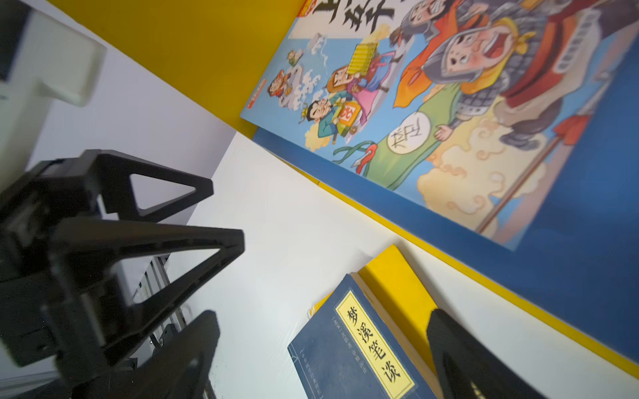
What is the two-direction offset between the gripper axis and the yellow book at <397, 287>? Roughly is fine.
Shift 8 cm right and 11 cm down.

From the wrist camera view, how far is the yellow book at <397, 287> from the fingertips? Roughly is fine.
Estimated at 18 cm.

